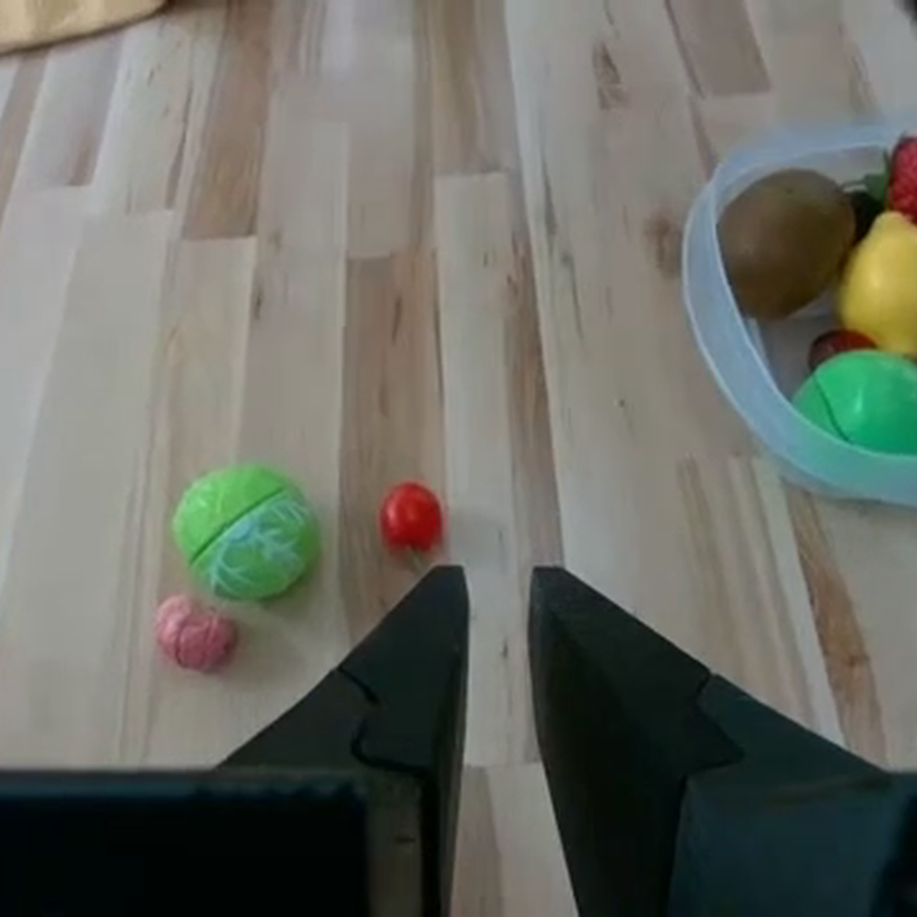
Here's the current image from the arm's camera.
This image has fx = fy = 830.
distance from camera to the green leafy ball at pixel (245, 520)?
11.0 inches.

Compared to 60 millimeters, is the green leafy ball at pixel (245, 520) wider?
Nope.

